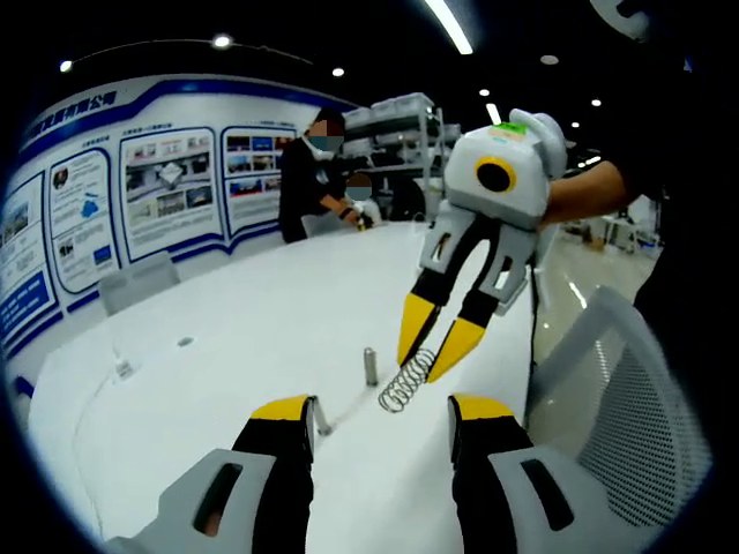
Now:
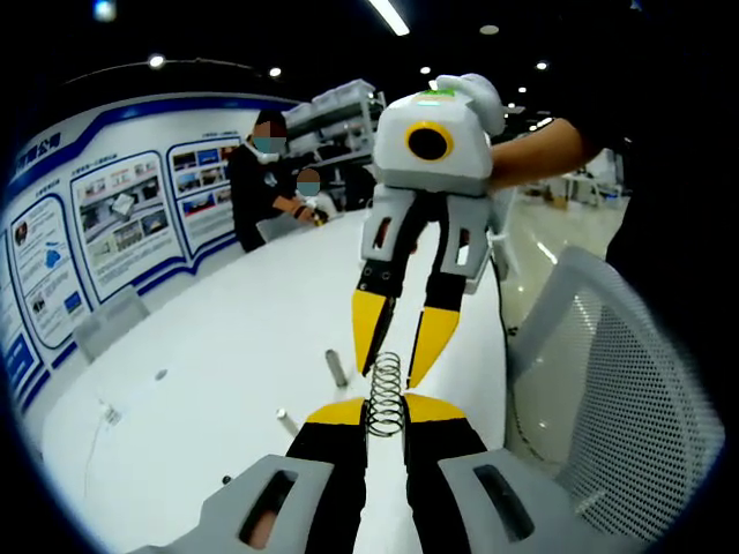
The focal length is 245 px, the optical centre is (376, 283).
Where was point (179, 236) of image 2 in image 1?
[221, 214]
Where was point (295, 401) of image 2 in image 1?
[318, 389]
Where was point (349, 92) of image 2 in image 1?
[408, 104]
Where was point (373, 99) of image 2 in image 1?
[431, 115]
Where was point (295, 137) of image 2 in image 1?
[350, 140]
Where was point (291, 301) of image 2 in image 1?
[329, 297]
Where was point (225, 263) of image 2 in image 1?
[264, 249]
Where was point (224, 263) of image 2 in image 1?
[263, 249]
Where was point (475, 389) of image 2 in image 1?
hidden
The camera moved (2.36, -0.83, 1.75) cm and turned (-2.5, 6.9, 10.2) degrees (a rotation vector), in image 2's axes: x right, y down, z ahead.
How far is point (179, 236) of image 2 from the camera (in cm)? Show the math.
Same point in image 1: (221, 214)
Lens distortion: too large to triangulate
Depth by eye ≈ 163.1 cm
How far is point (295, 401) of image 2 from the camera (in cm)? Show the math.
Same point in image 1: (318, 389)
Lens distortion: too large to triangulate
Depth by eye ≈ 28.0 cm
